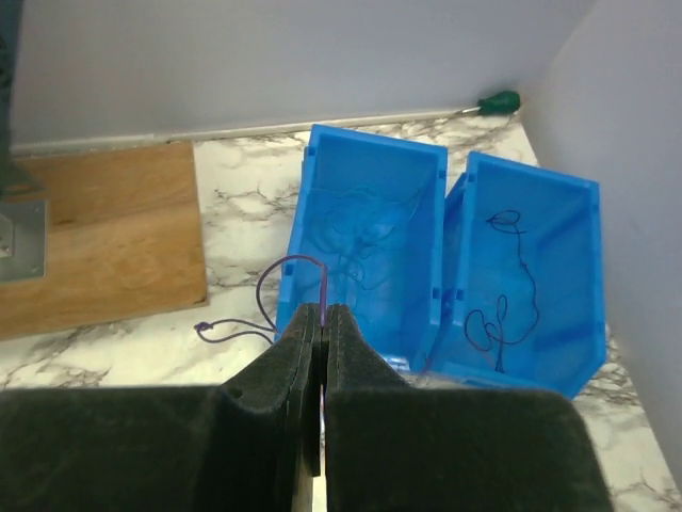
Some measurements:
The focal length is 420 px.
How far off is the spot at pixel (429, 318) from whoever took this picture?
1: 24.8 centimeters
2: 38.4 centimeters
3: 16.0 centimeters
2
Along the viewing direction, how far away is the spot at pixel (392, 34)?
1: 49.3 centimeters
2: 84.5 centimeters
1
Tell me how far into the scene the spot at pixel (17, 266) sits, measured from the camera.
1: 45.3 centimeters
2: 26.6 centimeters
1
At what distance from the camera does the spot at pixel (626, 262) appear?
1: 23.1 centimeters
2: 34.5 centimeters
3: 51.6 centimeters
3
